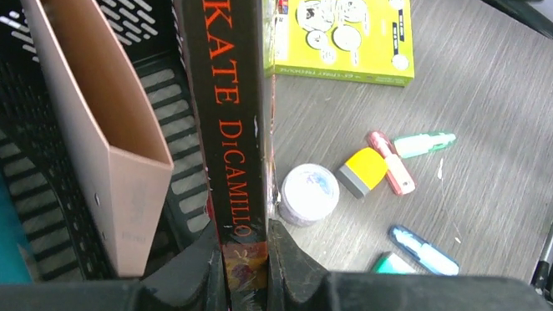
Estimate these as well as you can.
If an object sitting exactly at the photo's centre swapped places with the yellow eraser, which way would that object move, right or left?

right

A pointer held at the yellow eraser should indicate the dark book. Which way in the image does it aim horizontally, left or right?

left

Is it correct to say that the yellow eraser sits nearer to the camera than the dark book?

no

